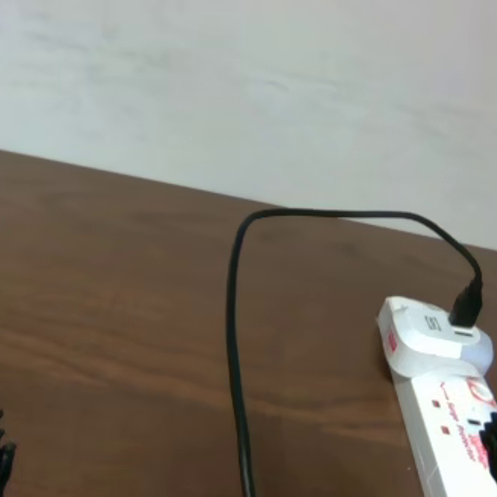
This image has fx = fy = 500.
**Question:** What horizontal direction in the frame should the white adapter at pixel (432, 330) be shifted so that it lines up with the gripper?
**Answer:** Left.

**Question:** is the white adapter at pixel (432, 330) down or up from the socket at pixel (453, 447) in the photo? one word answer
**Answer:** Up.

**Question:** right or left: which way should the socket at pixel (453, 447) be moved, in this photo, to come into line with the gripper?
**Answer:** Left.

